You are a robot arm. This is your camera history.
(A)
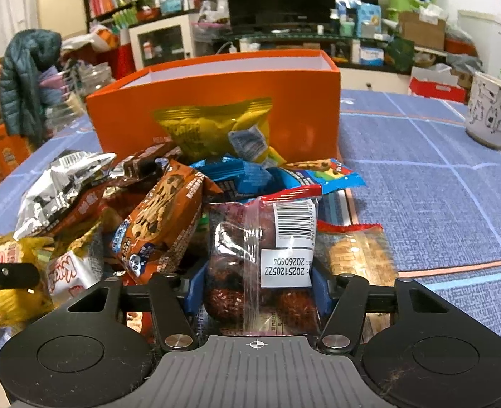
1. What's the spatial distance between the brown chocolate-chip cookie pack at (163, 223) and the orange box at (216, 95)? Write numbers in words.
Sixteen centimetres.
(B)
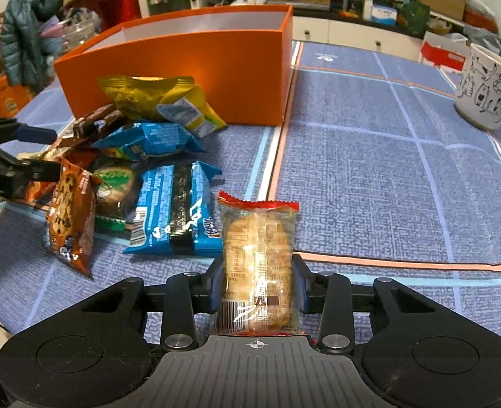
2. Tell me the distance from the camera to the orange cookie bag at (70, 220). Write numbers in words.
Sixteen centimetres.
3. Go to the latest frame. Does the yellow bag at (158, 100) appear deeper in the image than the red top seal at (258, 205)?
Yes.
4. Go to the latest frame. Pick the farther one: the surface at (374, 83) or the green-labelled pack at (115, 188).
The surface at (374, 83).
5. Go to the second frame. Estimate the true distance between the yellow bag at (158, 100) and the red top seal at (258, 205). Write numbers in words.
Eleven centimetres.
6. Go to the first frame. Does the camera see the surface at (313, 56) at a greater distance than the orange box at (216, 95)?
Yes.
